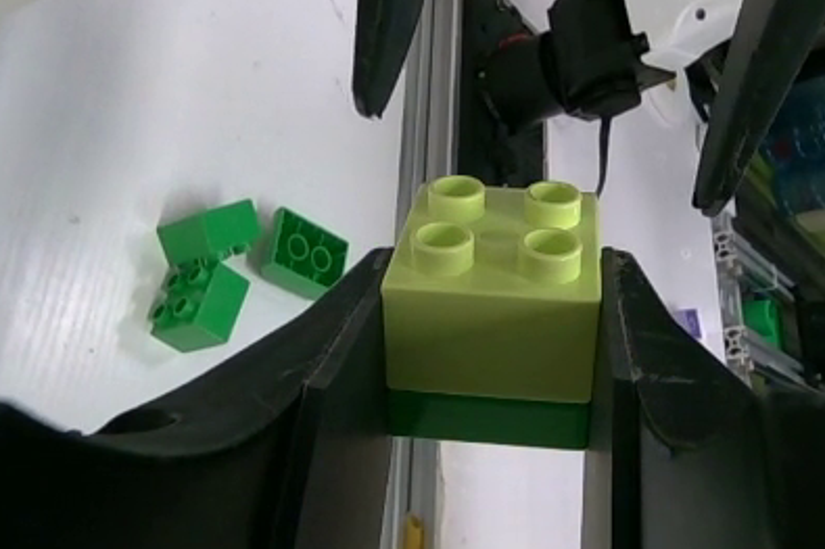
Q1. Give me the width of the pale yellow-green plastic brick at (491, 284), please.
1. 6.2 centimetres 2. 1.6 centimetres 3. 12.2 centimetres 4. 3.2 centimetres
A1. 4

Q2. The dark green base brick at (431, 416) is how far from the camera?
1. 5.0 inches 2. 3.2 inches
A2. 1

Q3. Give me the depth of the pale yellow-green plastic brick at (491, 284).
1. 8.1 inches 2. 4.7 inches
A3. 2

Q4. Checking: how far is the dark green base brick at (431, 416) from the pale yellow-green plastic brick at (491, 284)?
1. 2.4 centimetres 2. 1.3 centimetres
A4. 1

